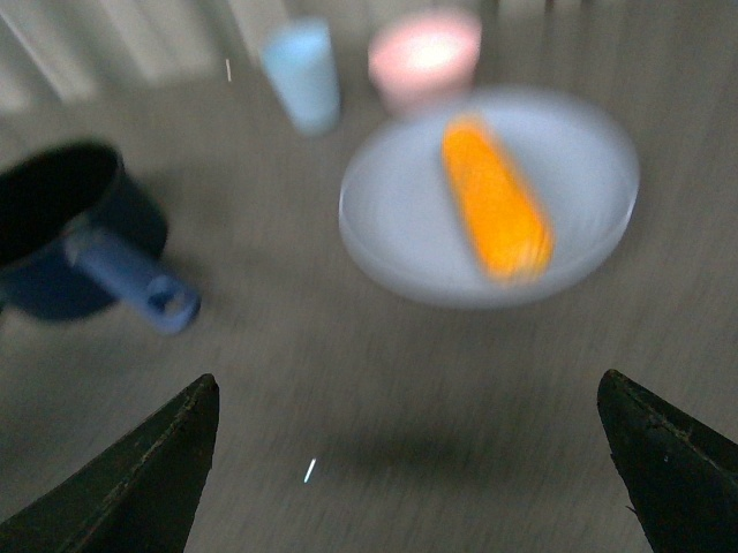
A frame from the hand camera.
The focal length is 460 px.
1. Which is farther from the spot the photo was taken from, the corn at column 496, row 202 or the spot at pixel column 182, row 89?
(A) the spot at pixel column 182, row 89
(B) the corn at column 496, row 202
(A)
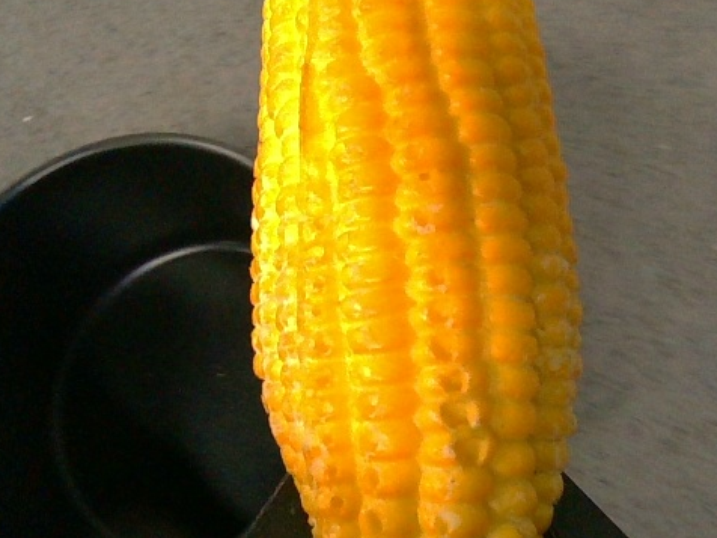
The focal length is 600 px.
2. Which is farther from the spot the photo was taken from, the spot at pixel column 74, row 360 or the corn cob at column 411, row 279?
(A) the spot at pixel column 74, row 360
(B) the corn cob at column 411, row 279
(A)
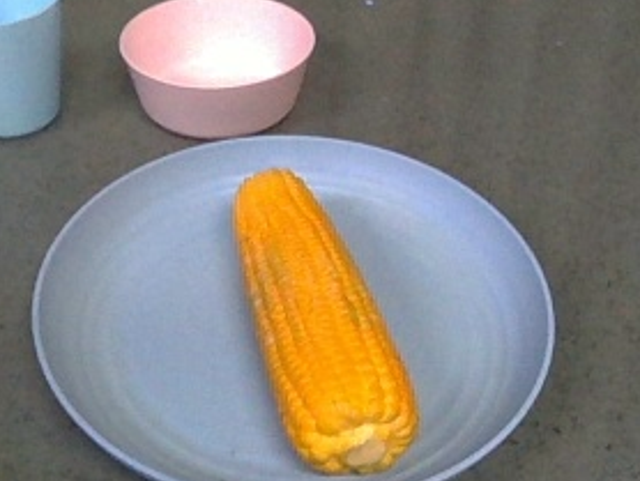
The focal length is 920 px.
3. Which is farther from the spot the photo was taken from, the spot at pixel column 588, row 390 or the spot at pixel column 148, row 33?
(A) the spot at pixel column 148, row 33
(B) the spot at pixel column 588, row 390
(A)
